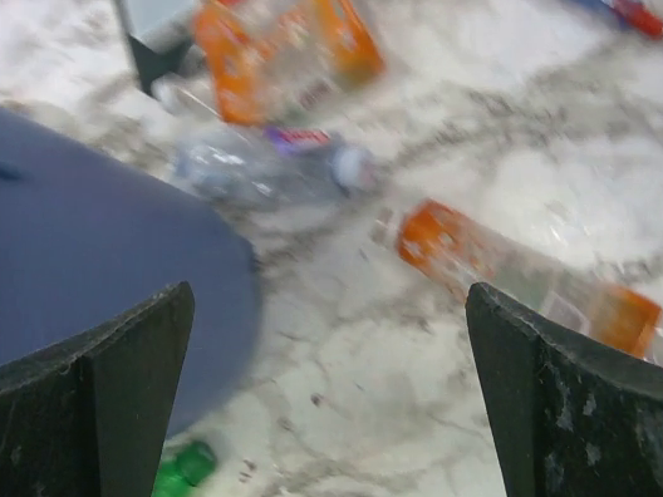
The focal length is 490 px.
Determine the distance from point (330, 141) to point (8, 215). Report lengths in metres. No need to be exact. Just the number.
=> 0.24
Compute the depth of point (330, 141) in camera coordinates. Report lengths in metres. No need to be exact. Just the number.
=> 0.38
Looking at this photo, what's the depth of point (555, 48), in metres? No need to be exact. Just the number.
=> 0.36
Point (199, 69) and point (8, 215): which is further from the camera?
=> point (199, 69)
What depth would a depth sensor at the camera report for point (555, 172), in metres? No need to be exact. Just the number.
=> 0.35
